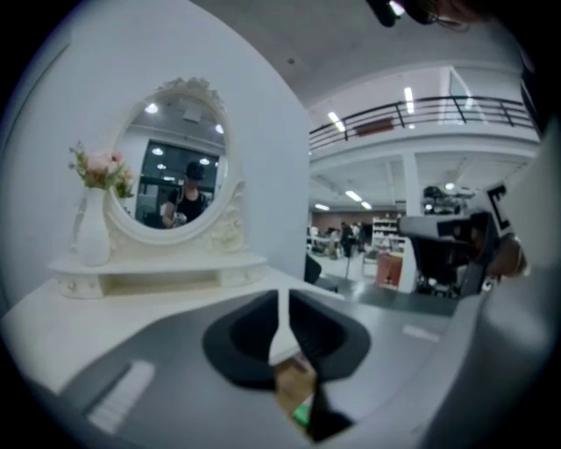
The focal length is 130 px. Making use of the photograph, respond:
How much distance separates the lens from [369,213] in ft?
17.692

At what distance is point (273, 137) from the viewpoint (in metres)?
0.724

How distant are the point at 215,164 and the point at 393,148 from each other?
9.898ft

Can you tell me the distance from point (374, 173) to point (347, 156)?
1016mm

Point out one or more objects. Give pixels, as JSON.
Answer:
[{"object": "green box", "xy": [301, 409]}]

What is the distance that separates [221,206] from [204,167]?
0.632 ft

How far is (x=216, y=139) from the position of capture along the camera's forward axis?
0.510m

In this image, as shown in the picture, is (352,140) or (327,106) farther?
(327,106)

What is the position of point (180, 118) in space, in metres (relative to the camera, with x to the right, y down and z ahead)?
(-0.429, -0.453, 0.387)

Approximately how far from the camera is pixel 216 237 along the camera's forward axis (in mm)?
491

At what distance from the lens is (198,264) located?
0.371 meters

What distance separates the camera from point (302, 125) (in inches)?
37.91

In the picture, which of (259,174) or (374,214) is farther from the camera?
(374,214)

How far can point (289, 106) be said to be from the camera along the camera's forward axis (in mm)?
835

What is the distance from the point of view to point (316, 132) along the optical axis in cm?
343.4

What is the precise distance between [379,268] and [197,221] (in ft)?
9.408

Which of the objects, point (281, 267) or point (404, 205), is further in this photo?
point (404, 205)

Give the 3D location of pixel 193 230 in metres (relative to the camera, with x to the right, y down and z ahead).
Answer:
(-0.321, 0.018, 0.431)
